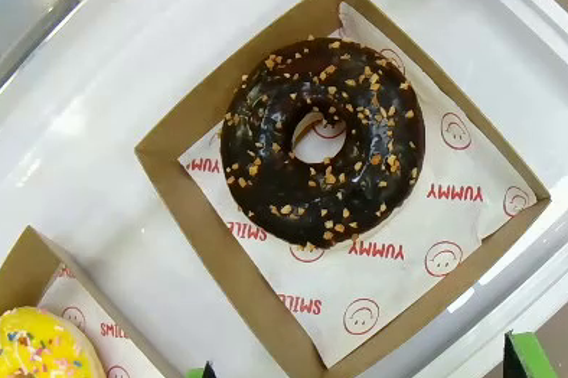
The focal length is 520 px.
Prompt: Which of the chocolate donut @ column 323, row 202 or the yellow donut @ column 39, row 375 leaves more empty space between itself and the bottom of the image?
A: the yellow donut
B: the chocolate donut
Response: B

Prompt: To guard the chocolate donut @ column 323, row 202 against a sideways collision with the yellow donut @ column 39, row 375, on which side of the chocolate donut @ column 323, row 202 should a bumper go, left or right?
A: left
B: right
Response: A

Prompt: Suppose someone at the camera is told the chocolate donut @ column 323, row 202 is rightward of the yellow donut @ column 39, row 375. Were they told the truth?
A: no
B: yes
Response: B

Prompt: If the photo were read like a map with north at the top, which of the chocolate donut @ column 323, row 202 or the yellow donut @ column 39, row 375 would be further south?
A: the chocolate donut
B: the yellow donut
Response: B

